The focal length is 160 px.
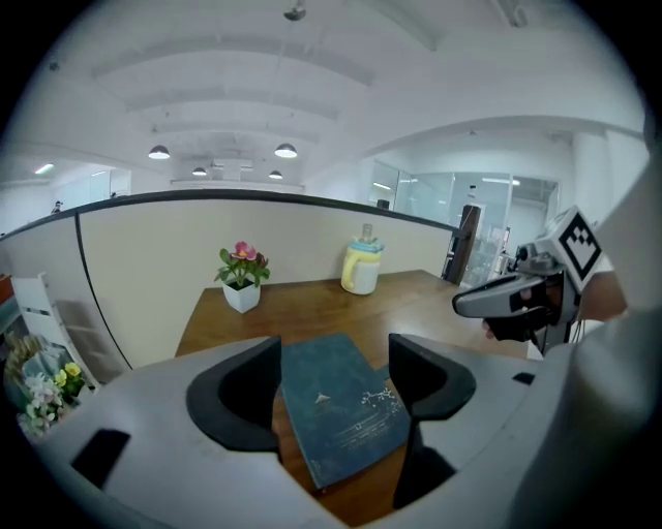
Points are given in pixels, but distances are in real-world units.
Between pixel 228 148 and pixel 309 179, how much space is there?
2821 millimetres

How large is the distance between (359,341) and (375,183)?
3.894 m

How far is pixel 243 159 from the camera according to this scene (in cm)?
431.2

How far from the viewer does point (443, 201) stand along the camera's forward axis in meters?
3.167

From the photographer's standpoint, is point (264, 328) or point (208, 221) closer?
point (264, 328)

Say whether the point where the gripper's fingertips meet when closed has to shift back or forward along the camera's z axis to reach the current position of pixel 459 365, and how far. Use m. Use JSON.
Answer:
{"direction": "back", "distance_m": 0.071}

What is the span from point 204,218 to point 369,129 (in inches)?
124.74

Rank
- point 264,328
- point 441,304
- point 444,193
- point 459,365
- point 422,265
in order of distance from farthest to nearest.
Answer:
point 444,193 → point 422,265 → point 441,304 → point 264,328 → point 459,365

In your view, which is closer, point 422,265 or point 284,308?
point 284,308

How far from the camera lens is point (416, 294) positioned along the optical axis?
522 mm

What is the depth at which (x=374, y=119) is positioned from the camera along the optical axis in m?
2.136

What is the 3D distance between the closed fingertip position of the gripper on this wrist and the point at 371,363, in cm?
20.0

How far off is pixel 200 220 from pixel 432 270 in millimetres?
1128

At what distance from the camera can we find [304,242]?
48.7cm

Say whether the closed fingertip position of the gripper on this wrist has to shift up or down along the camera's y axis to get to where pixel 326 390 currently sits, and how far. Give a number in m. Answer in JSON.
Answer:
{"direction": "down", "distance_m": 0.127}

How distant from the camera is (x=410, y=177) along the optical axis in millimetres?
3787

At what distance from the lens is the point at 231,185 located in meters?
4.536

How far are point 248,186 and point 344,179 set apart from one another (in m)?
3.562

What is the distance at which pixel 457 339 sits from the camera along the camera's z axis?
0.308 metres

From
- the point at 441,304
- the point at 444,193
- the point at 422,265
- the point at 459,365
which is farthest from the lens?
the point at 444,193

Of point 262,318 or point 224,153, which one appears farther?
point 224,153

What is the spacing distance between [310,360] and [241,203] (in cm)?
41.1

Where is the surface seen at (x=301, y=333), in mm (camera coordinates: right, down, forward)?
(-69, 148, 302)

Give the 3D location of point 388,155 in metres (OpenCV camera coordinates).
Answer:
(1.251, -2.505, 3.159)

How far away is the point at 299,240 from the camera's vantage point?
0.477m

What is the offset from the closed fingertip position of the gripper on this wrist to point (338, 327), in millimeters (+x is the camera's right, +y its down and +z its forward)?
(0, 94, 227)

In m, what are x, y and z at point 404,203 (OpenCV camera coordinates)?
(1.919, -1.620, 3.947)
